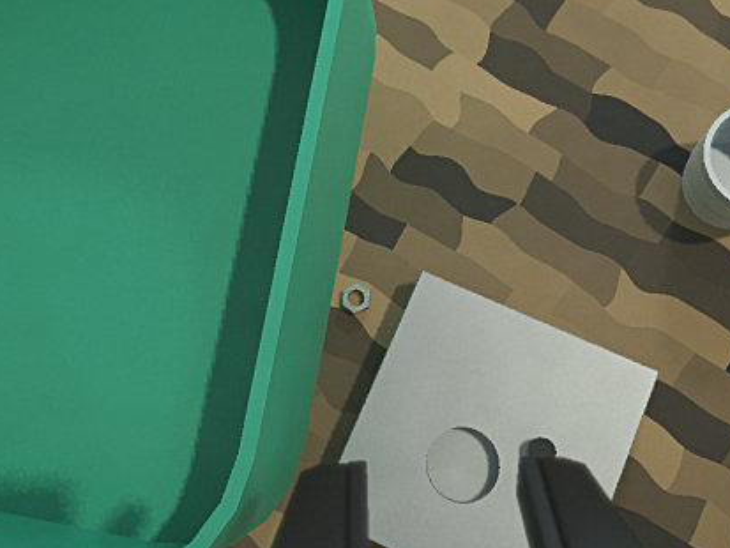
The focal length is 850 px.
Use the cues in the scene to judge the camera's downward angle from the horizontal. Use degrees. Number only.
79
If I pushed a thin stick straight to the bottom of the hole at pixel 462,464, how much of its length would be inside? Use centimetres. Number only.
0.8
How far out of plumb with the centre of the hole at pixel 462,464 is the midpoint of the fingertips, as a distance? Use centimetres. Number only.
1.0
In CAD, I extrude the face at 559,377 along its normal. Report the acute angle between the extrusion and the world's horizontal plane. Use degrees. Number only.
90
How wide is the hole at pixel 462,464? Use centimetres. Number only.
2.4
